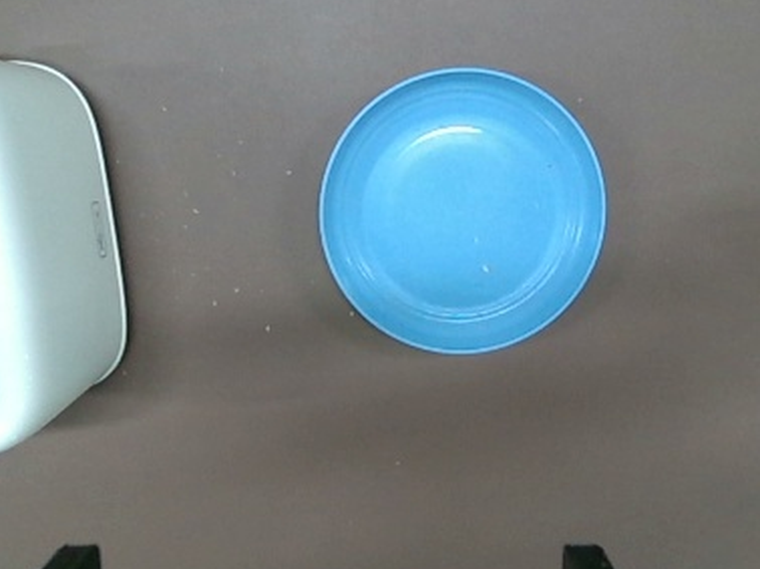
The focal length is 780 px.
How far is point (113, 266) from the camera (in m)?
0.537
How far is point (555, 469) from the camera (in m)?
0.598
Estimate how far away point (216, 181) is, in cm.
55.7
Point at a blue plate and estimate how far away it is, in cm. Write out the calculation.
Location: (465, 187)
Opposite edges: (320, 211), (604, 211)
Apparent size = 604 - 320 = 284 px
True size ≈ 19.8 cm
Distance from the camera = focal length · true size / apparent size = 780 · 19.8 / 284 = 54.4 cm
